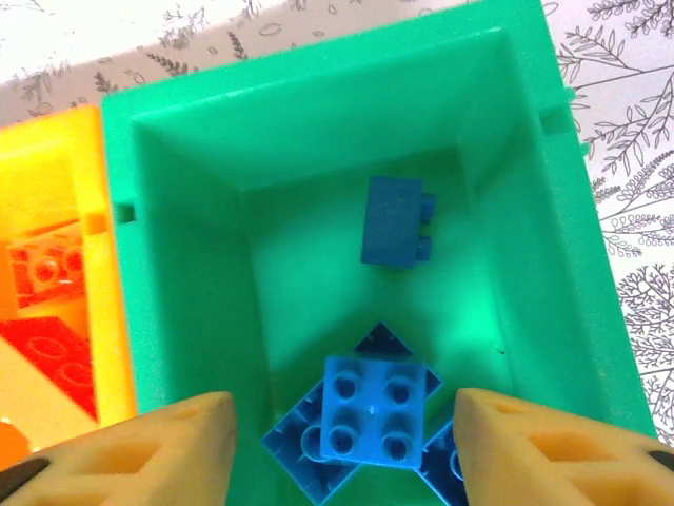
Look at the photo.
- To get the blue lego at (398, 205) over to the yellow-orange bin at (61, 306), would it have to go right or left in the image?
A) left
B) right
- A)
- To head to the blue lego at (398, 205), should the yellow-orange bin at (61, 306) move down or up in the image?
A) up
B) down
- A)
